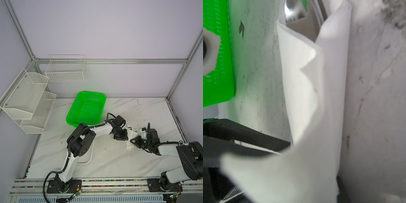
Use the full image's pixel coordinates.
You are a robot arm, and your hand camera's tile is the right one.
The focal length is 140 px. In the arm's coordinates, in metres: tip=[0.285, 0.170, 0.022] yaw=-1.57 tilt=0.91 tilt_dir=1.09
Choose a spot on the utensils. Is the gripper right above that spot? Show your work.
Utensils: pixel (295, 5)
Where the gripper would land: (332, 179)
Error right in the picture ≈ -0.014 m
Error up in the picture ≈ 0.107 m
Picture right, in the arm's axes = (cos(yaw), sin(yaw)) = (cos(-1.57), sin(-1.57)) = (0.001, -1.000)
Picture up, in the arm's axes = (-sin(yaw), cos(yaw)) = (1.000, 0.001)
Move = error right * picture right + error up * picture up = -0.014 * (0.001, -1.000) + 0.107 * (1.000, 0.001) = (0.107, 0.014) m
Target = tip + move = (0.285, 0.170) + (0.107, 0.014) = (0.392, 0.184) m
Distance to move = sqrt(0.107^2 + 0.014^2) = 0.108 m
Lined up (within 0.02 m)? 0.108 >= 0.02, so no
